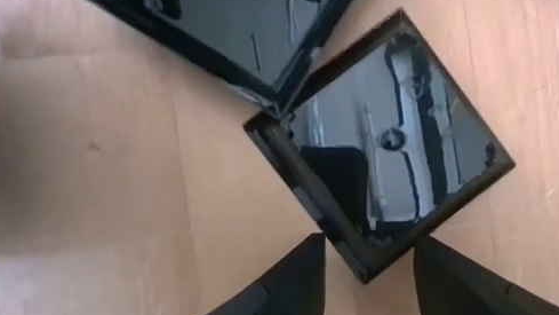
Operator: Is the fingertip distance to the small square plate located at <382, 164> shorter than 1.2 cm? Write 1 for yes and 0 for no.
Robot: 0
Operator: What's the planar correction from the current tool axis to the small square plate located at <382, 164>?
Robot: right 0.5 cm, up 2.4 cm
